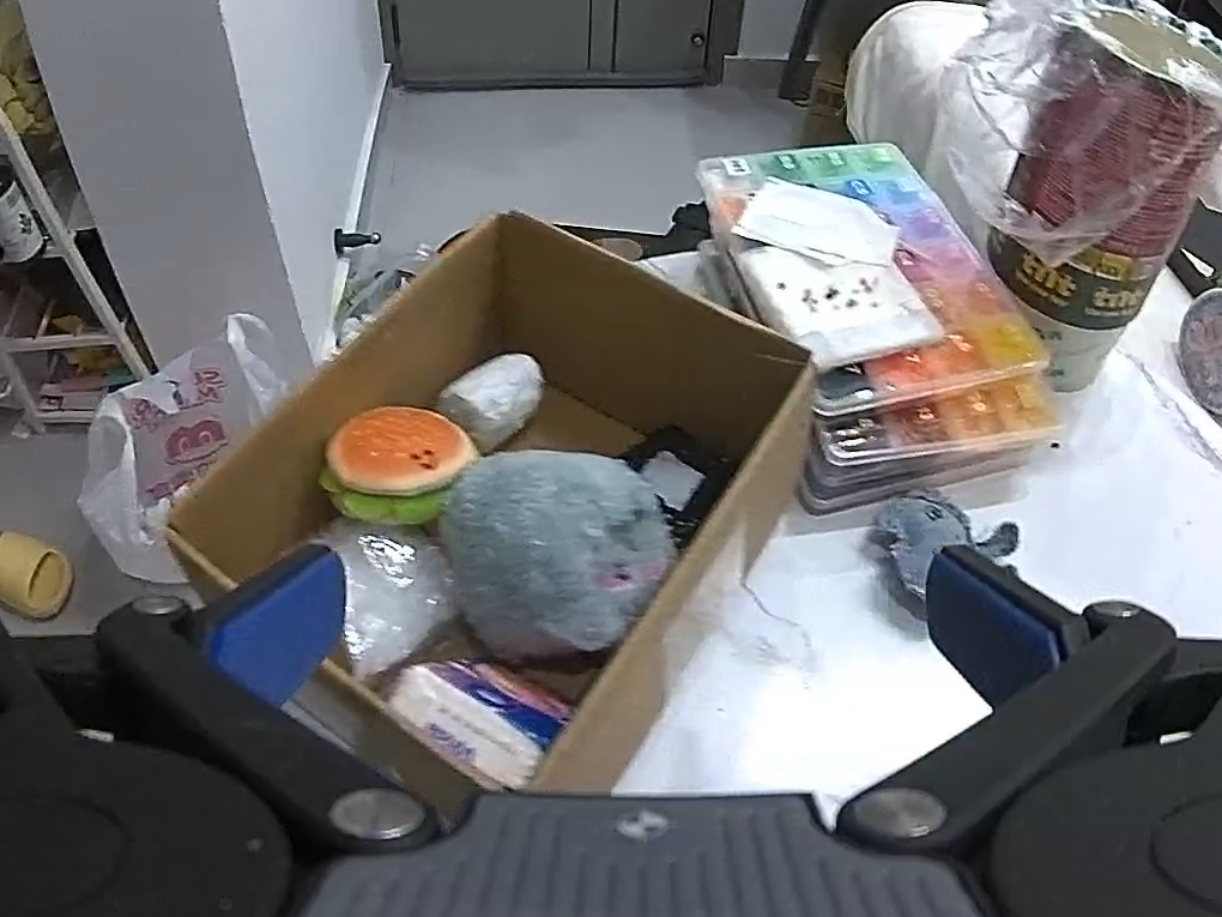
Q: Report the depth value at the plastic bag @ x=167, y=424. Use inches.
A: I'd say 40.4 inches.
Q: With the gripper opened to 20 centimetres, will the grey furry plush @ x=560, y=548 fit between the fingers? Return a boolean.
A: True
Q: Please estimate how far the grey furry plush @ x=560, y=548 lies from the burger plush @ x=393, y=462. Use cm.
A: Roughly 7.9 centimetres in a straight line.
